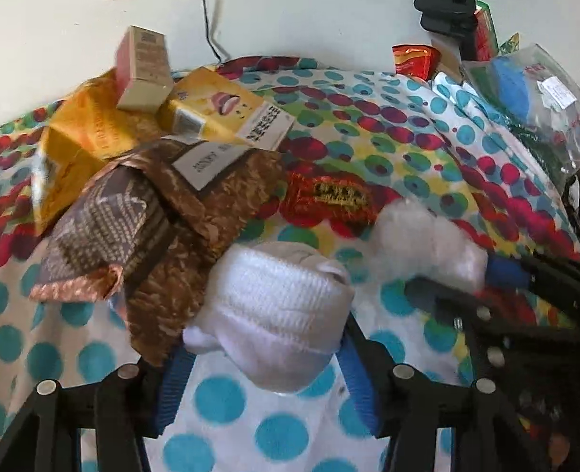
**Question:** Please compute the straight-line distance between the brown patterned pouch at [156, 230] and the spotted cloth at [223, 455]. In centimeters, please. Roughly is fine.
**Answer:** roughly 10 cm

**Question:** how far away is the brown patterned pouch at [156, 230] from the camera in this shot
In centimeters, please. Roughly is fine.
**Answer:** 8 cm from the camera.

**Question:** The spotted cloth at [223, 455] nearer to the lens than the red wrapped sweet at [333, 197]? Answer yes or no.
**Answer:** Yes

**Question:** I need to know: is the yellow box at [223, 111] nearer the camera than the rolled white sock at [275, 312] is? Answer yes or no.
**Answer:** No

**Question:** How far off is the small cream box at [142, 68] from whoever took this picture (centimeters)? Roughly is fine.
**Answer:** Its depth is about 13 cm.

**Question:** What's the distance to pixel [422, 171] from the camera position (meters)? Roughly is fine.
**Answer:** That's 0.23 m.

